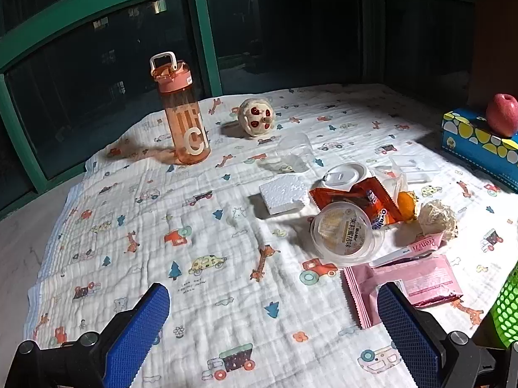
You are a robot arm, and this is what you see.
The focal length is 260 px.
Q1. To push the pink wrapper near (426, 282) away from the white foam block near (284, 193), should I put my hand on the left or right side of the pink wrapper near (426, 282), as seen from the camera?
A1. Left

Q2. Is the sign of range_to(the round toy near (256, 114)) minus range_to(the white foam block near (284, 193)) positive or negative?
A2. Positive

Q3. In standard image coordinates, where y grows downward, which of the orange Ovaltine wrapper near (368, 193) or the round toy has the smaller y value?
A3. The round toy

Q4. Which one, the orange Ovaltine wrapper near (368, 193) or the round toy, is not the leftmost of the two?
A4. The orange Ovaltine wrapper

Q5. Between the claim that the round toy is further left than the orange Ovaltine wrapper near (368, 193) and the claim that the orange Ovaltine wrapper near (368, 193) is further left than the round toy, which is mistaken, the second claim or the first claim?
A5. The second claim

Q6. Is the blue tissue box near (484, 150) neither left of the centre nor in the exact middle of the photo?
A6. Yes

